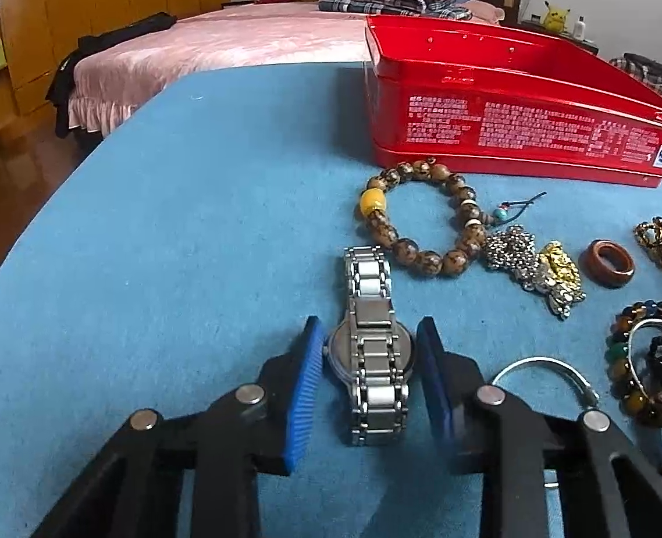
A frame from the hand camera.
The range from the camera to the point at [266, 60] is 23.8 in.
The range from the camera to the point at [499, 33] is 12.2 in.
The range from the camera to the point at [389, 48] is 13.3 in.
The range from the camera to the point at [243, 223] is 7.0 in.
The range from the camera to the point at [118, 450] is 2.3 in.
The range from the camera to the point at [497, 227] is 6.6 in.
